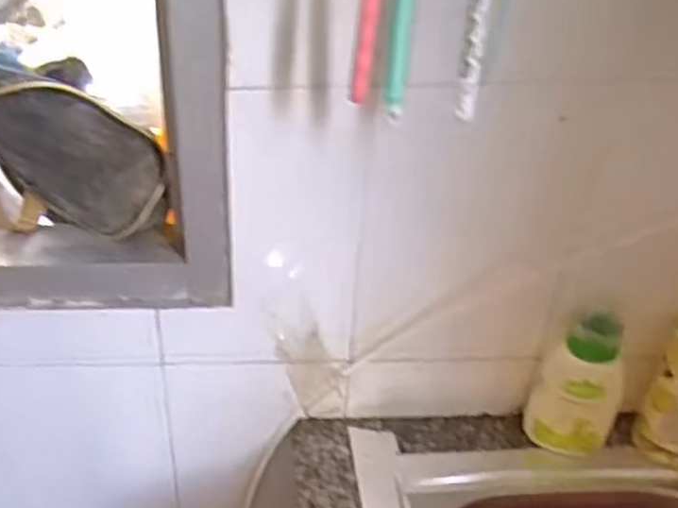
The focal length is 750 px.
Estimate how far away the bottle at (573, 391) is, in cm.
74.6
